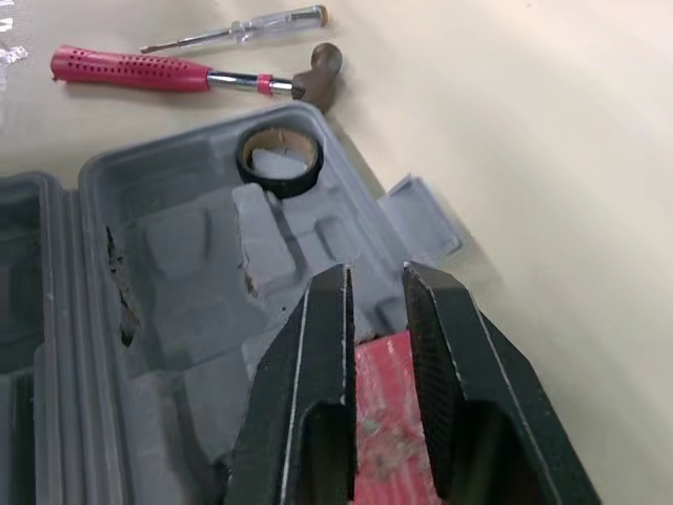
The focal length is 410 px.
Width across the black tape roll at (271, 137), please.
4.2 centimetres wide.

